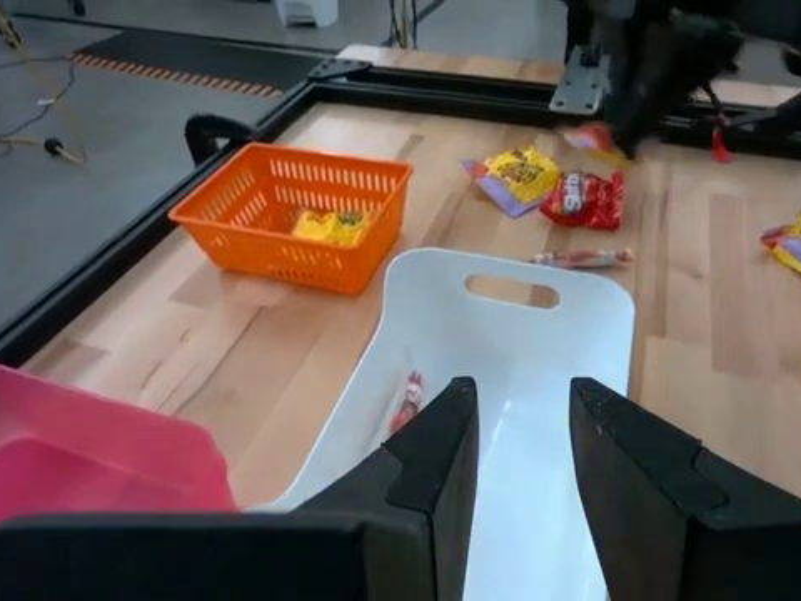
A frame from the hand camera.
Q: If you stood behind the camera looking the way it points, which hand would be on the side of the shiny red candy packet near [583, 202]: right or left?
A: Right
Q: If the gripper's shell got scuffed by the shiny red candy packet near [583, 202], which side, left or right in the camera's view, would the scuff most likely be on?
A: Right
